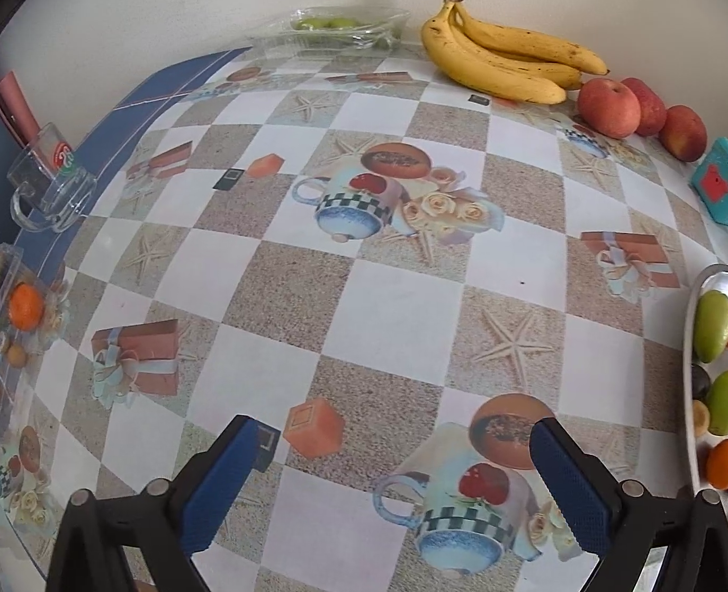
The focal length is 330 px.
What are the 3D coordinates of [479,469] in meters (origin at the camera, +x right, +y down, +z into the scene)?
(0.056, 0.085, 0.136)

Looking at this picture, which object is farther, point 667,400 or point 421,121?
point 421,121

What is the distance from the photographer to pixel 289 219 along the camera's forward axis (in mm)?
215

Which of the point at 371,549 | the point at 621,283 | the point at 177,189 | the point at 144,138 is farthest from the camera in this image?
the point at 144,138

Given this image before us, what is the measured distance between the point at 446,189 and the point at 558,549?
0.240 meters

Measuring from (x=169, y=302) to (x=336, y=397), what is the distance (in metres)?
0.134

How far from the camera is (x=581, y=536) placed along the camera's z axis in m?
0.054

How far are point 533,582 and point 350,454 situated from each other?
0.126 metres

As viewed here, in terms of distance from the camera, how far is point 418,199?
0.700 ft

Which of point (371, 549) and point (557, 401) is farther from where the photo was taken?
point (557, 401)

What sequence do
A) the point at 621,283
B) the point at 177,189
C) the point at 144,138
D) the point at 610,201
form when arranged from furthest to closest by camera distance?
the point at 144,138 > the point at 177,189 > the point at 610,201 > the point at 621,283

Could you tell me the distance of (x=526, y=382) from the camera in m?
0.155

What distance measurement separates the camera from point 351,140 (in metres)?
0.247

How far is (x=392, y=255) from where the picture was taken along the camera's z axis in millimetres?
196

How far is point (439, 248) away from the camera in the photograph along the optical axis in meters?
0.196

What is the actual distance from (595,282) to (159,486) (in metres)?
0.246

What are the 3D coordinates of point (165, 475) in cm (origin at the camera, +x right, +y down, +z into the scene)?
(-12.0, 10.1, 14.4)

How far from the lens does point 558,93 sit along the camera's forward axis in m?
0.245

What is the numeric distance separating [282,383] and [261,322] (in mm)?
39

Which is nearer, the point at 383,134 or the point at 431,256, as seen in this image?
the point at 431,256

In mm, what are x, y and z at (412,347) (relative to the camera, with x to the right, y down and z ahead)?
(25, 27, 169)

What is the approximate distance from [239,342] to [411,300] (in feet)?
0.334

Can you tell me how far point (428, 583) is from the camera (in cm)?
11.1
